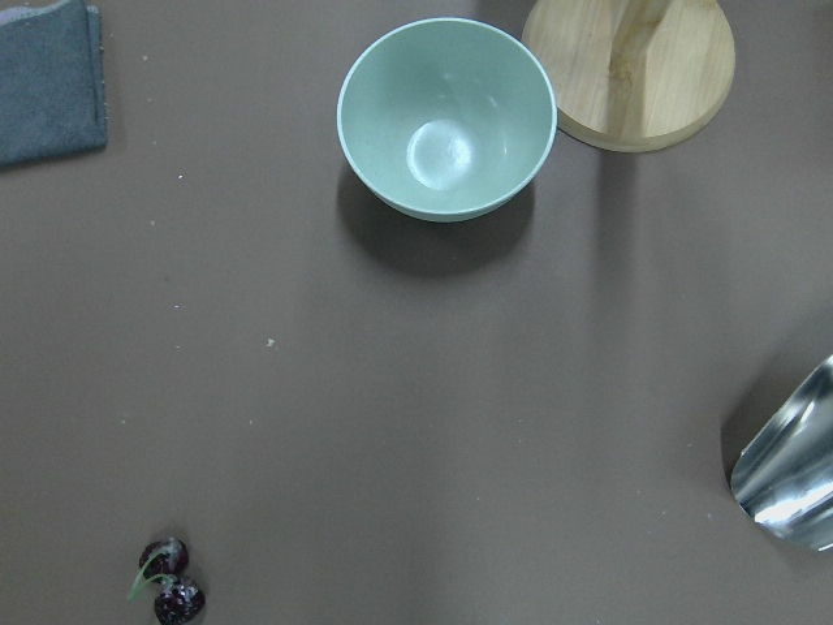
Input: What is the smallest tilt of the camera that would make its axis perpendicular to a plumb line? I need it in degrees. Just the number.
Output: 77
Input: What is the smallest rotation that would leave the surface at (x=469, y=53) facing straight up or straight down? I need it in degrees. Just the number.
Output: 57
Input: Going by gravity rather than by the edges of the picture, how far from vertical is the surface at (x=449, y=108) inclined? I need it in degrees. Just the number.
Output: 65
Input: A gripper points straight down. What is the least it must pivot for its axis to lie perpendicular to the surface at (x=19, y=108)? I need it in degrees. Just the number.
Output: 0
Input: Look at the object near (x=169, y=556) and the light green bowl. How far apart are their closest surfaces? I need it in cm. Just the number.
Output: 23.6
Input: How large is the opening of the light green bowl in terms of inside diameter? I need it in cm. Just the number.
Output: 12.6
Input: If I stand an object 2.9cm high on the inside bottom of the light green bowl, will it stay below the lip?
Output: yes
